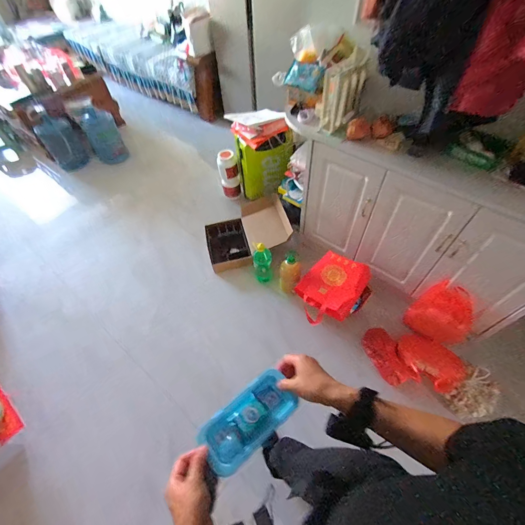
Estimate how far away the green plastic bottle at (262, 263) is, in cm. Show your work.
Edges: (261, 243), (264, 283)
Actual size ≈ 23.1 cm
Size in pixels = sqrt((264 - 261)^2 + (283 - 243)^2) = 40 px
Focal length ≈ 280 px
Depth = focal length * actual size / size in pixels = 280 * 23.1 / 40 = 161.7 cm
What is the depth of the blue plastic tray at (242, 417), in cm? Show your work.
Edges: (212, 472), (293, 393)
Actual size ≈ 19.3 cm
Size in pixels = sqrt((293 - 212)^2 + (472 - 393)^2) = 113 px
Depth = focal length * actual size / size in pixels = 280 * 19.3 / 113 = 47.8 cm
